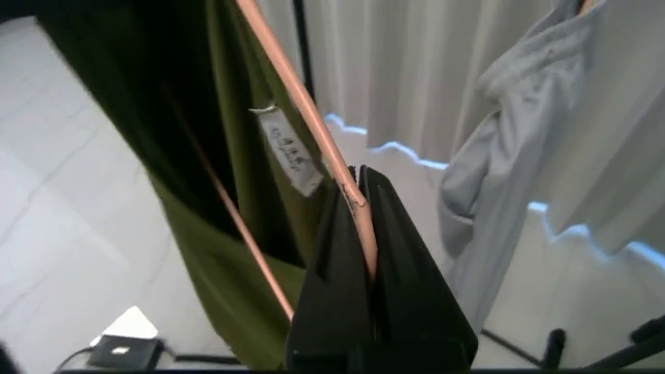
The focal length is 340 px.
I want to know how far the point at (626, 312) is from the camera.
(A) 2.1 meters (B) 1.0 meters
(B)
Less than 0.46 meters from the camera: is that where the point at (585, 290) is?
(A) Yes (B) No
(B)
What's the depth of the point at (383, 135) in this frame?
(A) 1.6 meters (B) 3.0 meters
(A)
From where the camera sits, does the point at (22, 273) lie nearer than the point at (50, 107)?
(A) Yes (B) No
(A)
How far back from the lens is the point at (427, 114)?
(A) 2.8 meters (B) 1.4 meters
(B)
Could you tell me how far apart the point at (427, 114) and the point at (585, 290) really are?
(A) 0.8 meters (B) 0.2 meters (C) 0.3 meters (D) 0.5 meters
(A)
